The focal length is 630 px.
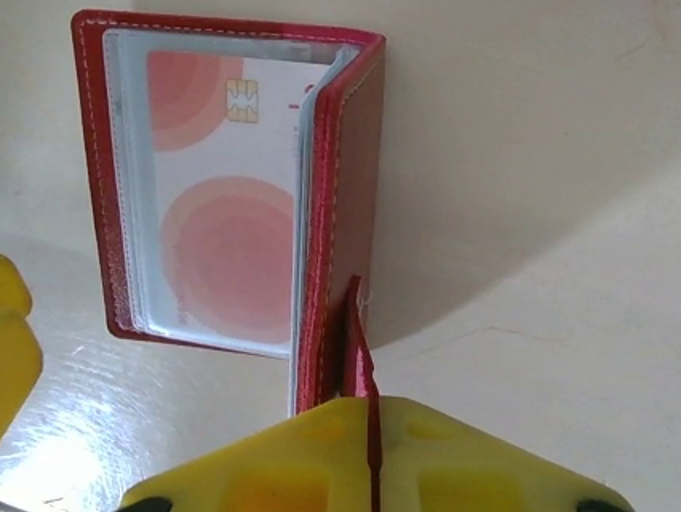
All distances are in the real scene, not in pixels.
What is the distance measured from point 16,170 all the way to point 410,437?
178 mm

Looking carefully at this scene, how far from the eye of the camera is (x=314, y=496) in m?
0.073

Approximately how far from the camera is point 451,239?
0.172 metres

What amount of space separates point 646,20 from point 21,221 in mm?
199

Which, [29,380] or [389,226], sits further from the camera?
[389,226]

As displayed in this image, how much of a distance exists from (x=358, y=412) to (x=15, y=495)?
0.853 ft

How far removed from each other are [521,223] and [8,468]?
0.242 metres

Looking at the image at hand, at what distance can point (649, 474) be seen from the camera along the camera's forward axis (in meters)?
0.186

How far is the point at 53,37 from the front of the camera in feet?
0.595

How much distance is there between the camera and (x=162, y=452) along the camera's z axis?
0.246 m

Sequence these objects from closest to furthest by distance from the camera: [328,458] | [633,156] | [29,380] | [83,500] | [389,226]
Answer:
[328,458]
[29,380]
[633,156]
[389,226]
[83,500]

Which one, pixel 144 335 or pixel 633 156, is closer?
pixel 633 156

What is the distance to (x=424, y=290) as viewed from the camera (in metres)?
0.182

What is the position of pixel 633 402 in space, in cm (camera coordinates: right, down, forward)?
(8.3, 4.1, 17.8)

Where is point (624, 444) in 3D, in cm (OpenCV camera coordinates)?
(8.3, 5.5, 18.4)

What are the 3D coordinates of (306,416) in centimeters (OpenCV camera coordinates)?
(-0.4, 2.1, 8.5)

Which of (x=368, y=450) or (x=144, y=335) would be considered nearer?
(x=368, y=450)

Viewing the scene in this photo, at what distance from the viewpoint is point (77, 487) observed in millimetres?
270

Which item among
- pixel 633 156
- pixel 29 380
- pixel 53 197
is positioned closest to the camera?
pixel 29 380

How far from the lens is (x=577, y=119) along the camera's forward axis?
0.148 metres

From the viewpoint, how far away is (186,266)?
19.3 cm

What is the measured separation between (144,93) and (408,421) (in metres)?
0.123

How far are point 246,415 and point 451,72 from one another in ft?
0.449
